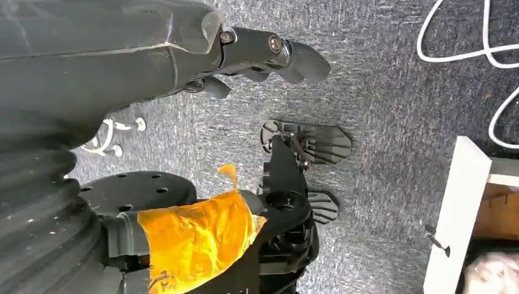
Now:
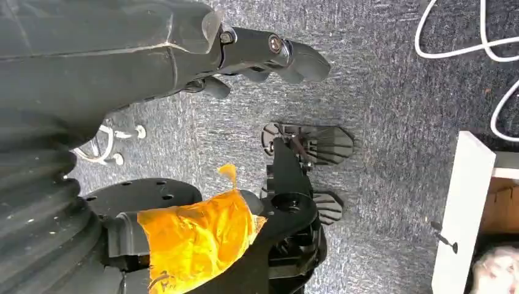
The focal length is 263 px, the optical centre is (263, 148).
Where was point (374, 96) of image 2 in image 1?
[375, 98]
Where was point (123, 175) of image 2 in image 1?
[121, 167]
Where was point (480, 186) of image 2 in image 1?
[475, 192]
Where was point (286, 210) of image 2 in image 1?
[280, 207]
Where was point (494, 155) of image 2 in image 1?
[490, 161]
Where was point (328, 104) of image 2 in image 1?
[329, 104]
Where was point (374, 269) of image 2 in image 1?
[367, 269]
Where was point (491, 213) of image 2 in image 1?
[485, 219]
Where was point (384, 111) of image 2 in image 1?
[383, 113]
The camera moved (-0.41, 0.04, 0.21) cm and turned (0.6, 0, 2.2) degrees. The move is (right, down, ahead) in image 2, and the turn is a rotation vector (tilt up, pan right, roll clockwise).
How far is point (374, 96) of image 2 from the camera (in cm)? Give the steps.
Match in image 1: (375, 98)
Lens distortion: small
With the camera's turn undone = (375, 98) rotated by (-0.6, 0, -2.2) degrees = (373, 97)
Parallax in x = 373 - 374 = -1 px, too small to triangulate
Depth ~ 59.6 cm
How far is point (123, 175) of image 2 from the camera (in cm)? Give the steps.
Match in image 1: (121, 167)
Lens distortion: small
With the camera's turn undone = (121, 167) rotated by (-0.6, 0, -2.2) degrees = (122, 175)
Parallax in x = 122 - 123 = -1 px, too small to triangulate
Depth ~ 109.5 cm
